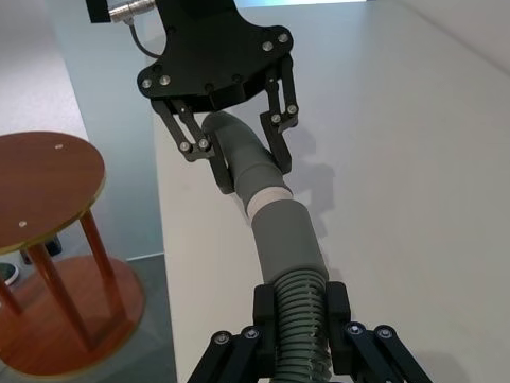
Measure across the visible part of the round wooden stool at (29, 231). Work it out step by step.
Real span ≈ 58.1 cm
Opposite edges: (0, 137), (72, 371)
Span in pixels = √((72 - 0)² + (371 - 137)²) = 245 px
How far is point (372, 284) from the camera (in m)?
0.321
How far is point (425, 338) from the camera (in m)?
0.287
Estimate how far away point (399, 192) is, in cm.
40.4
